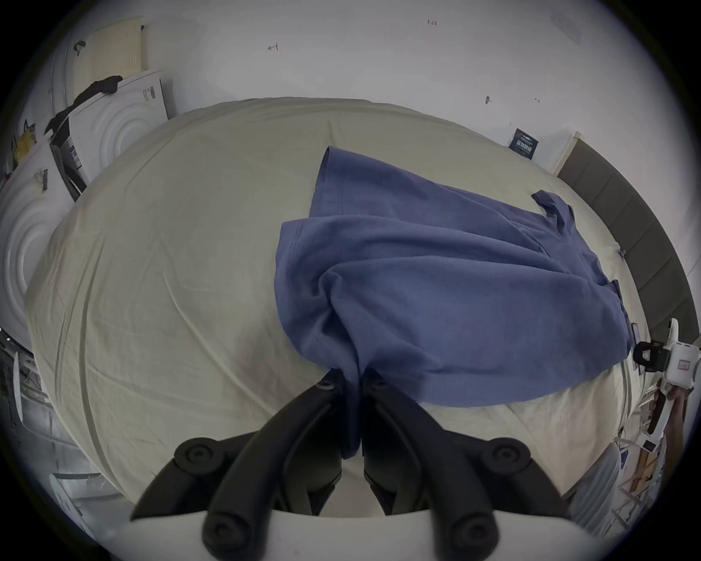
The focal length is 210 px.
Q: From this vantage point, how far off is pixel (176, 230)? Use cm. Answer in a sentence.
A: The distance from the camera to pixel (176, 230) comes out to 16.8 cm.
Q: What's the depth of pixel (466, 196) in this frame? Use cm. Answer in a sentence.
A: Seen from the camera, pixel (466, 196) lies at a depth of 23.8 cm.
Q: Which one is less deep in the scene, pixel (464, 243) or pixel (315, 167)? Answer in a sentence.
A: Of pixel (315, 167) and pixel (464, 243), the one nearer the lens is pixel (464, 243).
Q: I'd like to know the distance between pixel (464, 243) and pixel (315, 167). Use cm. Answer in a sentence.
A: The distance of pixel (464, 243) from pixel (315, 167) is about 20.2 cm.
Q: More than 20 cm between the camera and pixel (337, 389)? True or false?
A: false
